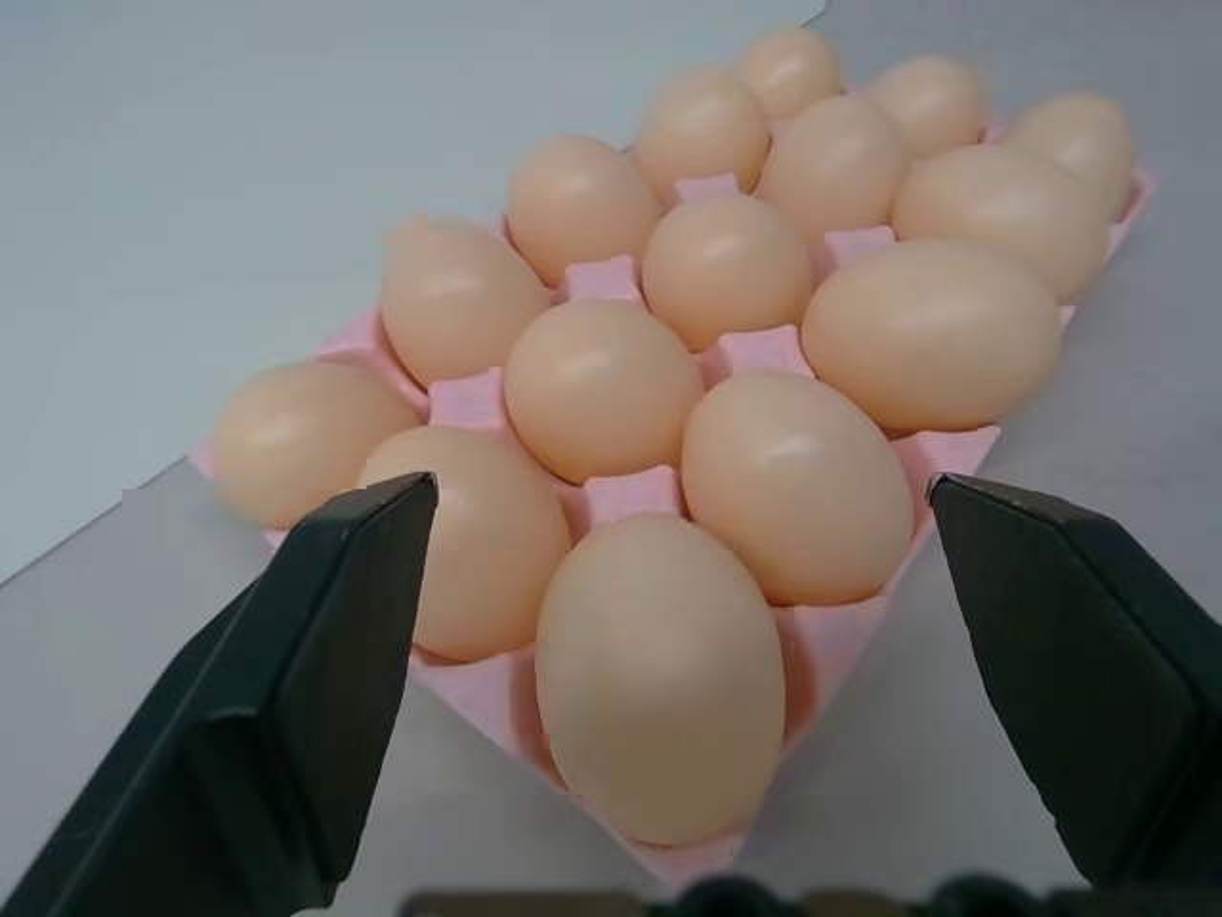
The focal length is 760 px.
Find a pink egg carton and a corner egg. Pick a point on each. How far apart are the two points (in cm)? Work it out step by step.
Pink egg carton: pixel (489, 692), depth ≈ 12.4 cm
Corner egg: pixel (936, 335), depth ≈ 14.3 cm
Difference in the image plane ≈ 10.3 cm
Depth difference = 14.3 − 12.4 = 1.9 cm
Distance = √(difference in the image plane² + depth difference²) = √(10.3² + 1.9²) = 10.5 cm
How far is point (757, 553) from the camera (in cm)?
13.4
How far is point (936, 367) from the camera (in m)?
0.14
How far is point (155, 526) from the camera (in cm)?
18.4
